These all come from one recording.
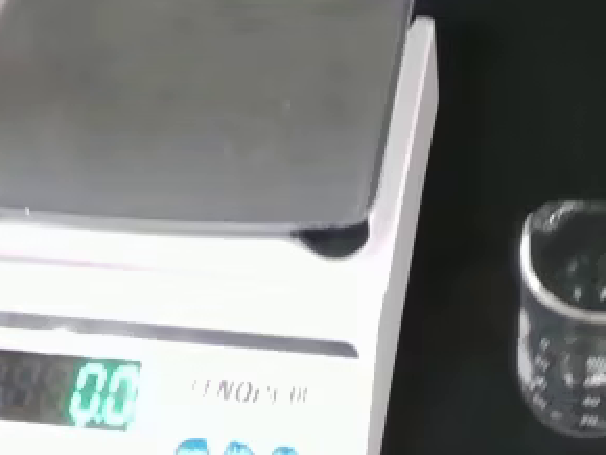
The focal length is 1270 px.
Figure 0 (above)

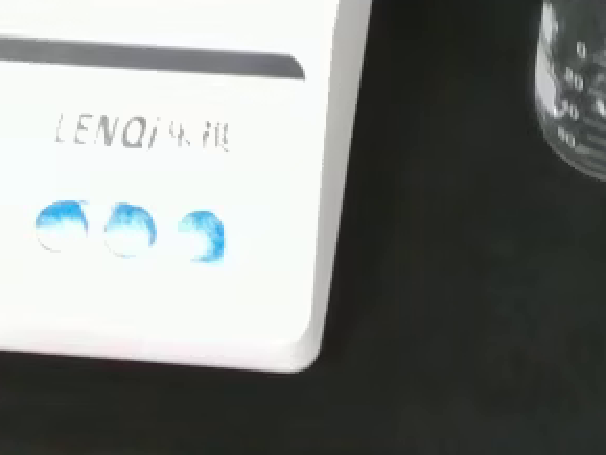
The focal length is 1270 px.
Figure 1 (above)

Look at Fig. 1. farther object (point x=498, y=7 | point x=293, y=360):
Point x=498, y=7.
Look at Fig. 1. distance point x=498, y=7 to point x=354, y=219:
8.0 cm.
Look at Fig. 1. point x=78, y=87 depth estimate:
29.9 cm.
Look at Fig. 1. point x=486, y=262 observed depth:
32.0 cm.
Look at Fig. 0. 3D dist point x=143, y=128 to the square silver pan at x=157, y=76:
3.0 cm.
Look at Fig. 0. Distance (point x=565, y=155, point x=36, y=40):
23.4 cm.
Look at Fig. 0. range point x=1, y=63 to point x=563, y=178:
24.3 cm.
